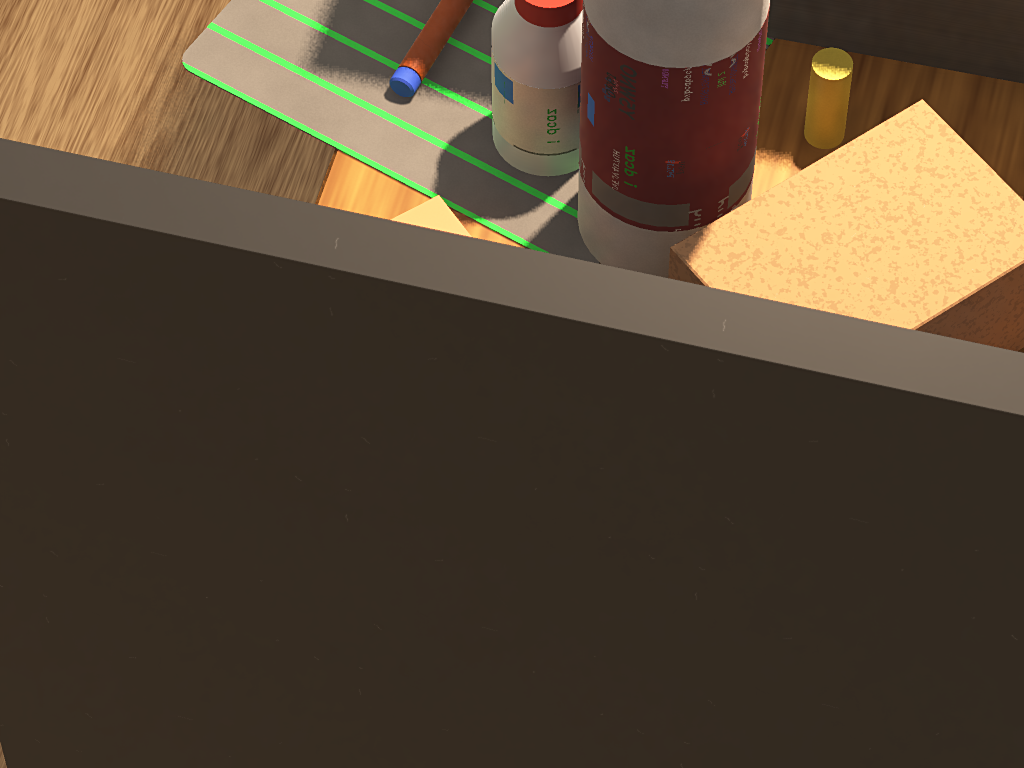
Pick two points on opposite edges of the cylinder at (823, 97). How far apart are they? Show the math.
Real size ≈ 1.8 cm
Opposite edges: (808, 96), (848, 100)
Size in the image = sqrt((848 - 808)^2 + (100 - 96)^2) = 40 px
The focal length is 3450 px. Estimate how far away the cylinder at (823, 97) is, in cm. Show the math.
Distance = focal length * real size / size in the image = 3450 * 1.8 / 40 = 155.2 cm
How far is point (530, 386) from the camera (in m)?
0.971
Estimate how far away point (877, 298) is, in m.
1.417
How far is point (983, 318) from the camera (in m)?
1.443
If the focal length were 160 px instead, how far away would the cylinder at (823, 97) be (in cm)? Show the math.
Distance = focal length * real size / size in the image = 160 * 1.8 / 40 = 7.2 cm
